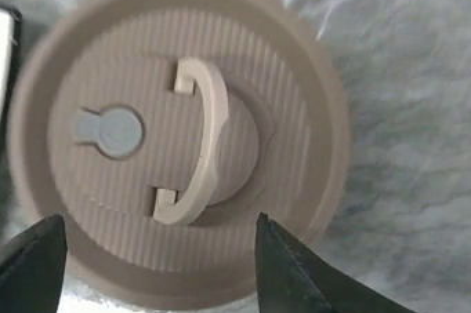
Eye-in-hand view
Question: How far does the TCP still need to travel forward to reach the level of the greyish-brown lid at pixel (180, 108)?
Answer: 4.9 cm

